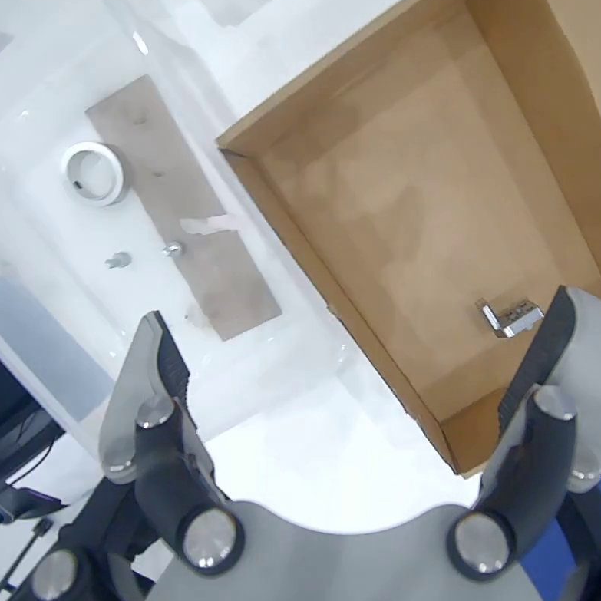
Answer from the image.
Hey, how wide's the brown card strip? [centimetres] 6 centimeters
Where along the depth axis is the small metal bracket, counting from the camera? [centimetres] 32 centimeters
I need the length of the brown card strip. [centimetres] 22 centimeters
Measure how far the small metal bracket at [508, 318] and the brown card strip at [222, 279] are from each other. [centimetres] 25 centimeters
